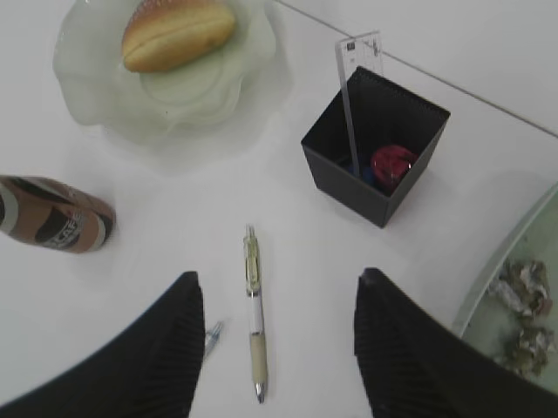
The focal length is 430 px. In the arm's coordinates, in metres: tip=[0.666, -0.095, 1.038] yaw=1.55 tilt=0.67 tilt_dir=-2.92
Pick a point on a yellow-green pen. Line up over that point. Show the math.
Yellow-green pen: at (254, 323)
Going straight down, the gripper lands at: (326, 285)
Error right in the image ≈ -0.062 m
Error up in the image ≈ -0.030 m
Image right, in the arm's axes = (cos(yaw), sin(yaw)) = (cos(1.55), sin(1.55)) = (0.021, 1.000)
Image up, in the arm's axes = (-sin(yaw), cos(yaw)) = (-1.000, 0.021)
Move = error right × image right + error up × image up = -0.062 × (0.021, 1.000) + (-0.030) × (-1.000, 0.021) = (0.029, -0.063) m
Target = tip + move = (0.666, -0.095) + (0.029, -0.063) = (0.695, -0.158) m
Length of the move = √(0.029² + (-0.063)²) = 0.069 m
Lined up before the move (within 0.02 m)? 0.069 ≥ 0.02, so no
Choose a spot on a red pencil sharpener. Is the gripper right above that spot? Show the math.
Red pencil sharpener: at (394, 162)
Going straight down, the gripper lands at: (326, 285)
Error right in the image ≈ 0.062 m
Error up in the image ≈ 0.102 m
Image right, in the arm's axes = (cos(yaw), sin(yaw)) = (cos(1.55), sin(1.55)) = (0.021, 1.000)
Image up, in the arm's axes = (-sin(yaw), cos(yaw)) = (-1.000, 0.021)
Move = error right × image right + error up × image up = 0.062 × (0.021, 1.000) + 0.102 × (-1.000, 0.021) = (-0.101, 0.064) m
Target = tip + move = (0.666, -0.095) + (-0.101, 0.064) = (0.565, -0.031) m
Length of the move = √((-0.101)² + 0.064²) = 0.120 m
Lined up (within 0.02 m)? 0.120 ≥ 0.02, so no
